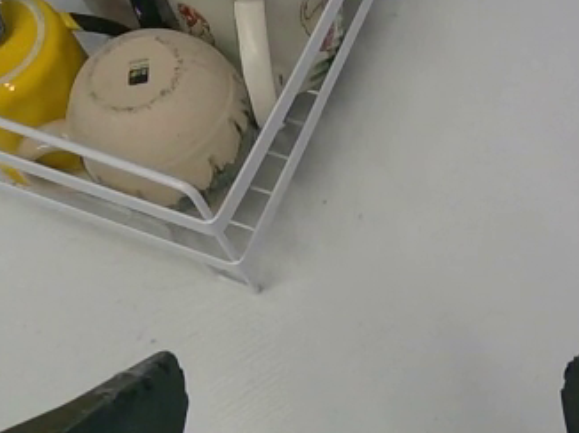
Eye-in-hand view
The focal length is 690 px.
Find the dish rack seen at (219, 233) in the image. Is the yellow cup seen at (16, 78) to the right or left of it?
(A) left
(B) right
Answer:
(A) left
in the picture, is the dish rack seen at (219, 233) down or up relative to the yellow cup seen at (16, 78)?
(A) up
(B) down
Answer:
(B) down
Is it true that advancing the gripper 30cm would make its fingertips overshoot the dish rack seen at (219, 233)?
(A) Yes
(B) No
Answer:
(A) Yes
